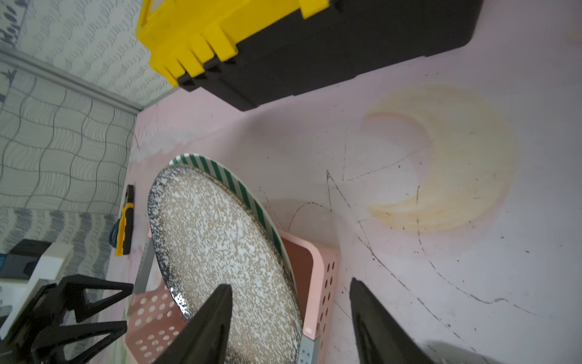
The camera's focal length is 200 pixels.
**Question:** How far must the jaws travel forward to reach the level of the speckled plate near (213,244)? (Unit: m) Answer in a sentence.
**Answer:** The fingertips would draw level with the speckled plate near (213,244) after a forward move of 0.122 meters.

**Question:** Which way, and how far, should the hand shift sideways to be centered on the speckled plate near (213,244)? (Unit: m) Answer in a sentence.
**Answer:** With respect to the gripper tips, the lateral displacement of the speckled plate near (213,244) is 0.092 meters to the left.

**Question:** If the hand keeps moving straight where it points, how far until the fingertips are level with the green-striped plate near (239,188)? (Unit: m) Answer in a sentence.
**Answer:** The green-striped plate near (239,188) lies ahead of the gripper tips, along the gripper axis, by 0.106 meters.

**Question:** Is the target, the green-striped plate near (239,188), left or right of where the fingers are? Answer in a sentence.
**Answer:** With the gripper as reference, the green-striped plate near (239,188) sits to the left.

